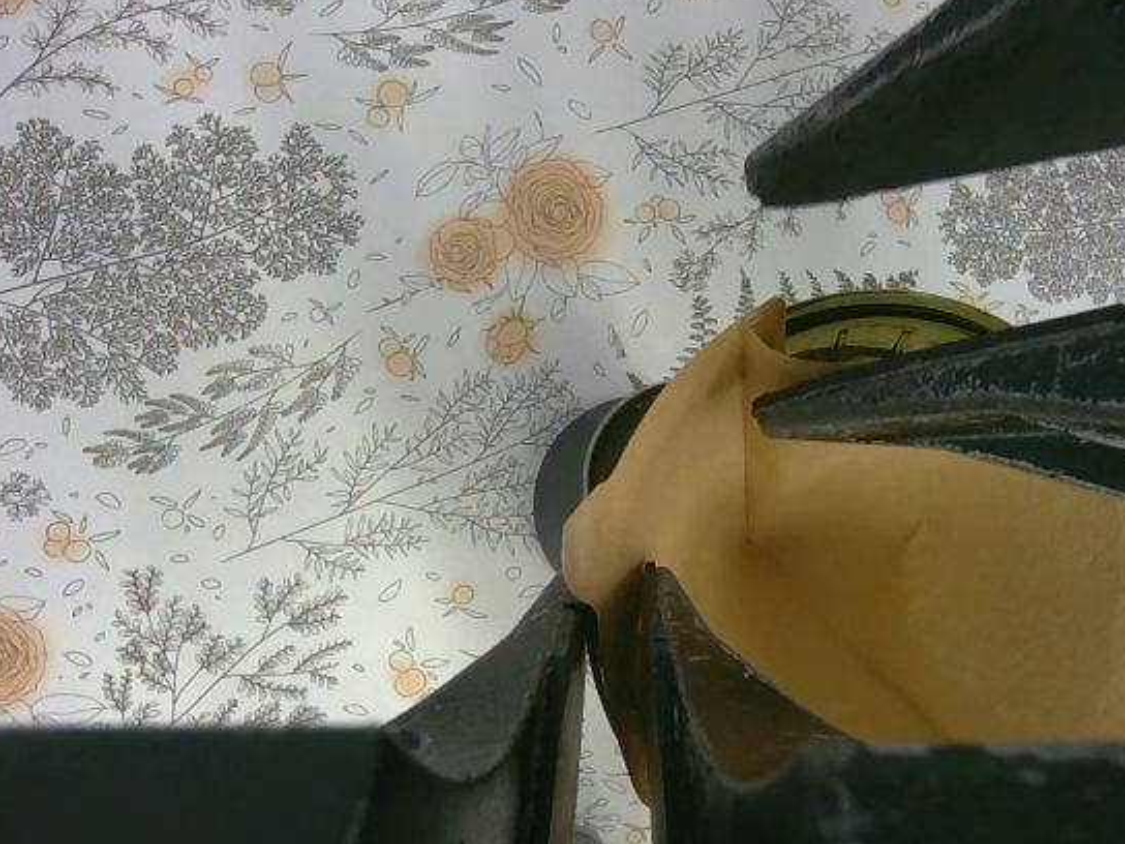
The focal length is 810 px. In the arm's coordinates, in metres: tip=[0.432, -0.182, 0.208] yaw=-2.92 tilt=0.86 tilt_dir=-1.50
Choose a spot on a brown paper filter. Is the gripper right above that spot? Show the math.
Brown paper filter: pixel (921, 594)
Spot straight below the gripper: (611, 591)
Gap right in the image ~ 0.067 m
Gap up in the image ~ -0.004 m
Image right, in the arm's axes = (cos(yaw), sin(yaw)) = (cos(-2.92), sin(-2.92)) = (-0.976, -0.220)
Image up, in the arm's axes = (-sin(yaw), cos(yaw)) = (0.220, -0.976)
Move = gap right * image right + gap up * image up = 0.067 * (-0.976, -0.220) + (-0.004) * (0.220, -0.976) = (-0.066, -0.011) m
New position = tip + move = (0.432, -0.182) + (-0.066, -0.011) = (0.366, -0.193) m
Distance to move = sqrt((-0.066)**2 + (-0.011)**2) = 0.067 m
Lined up (within 0.02 m)? 0.067 >= 0.02, so no
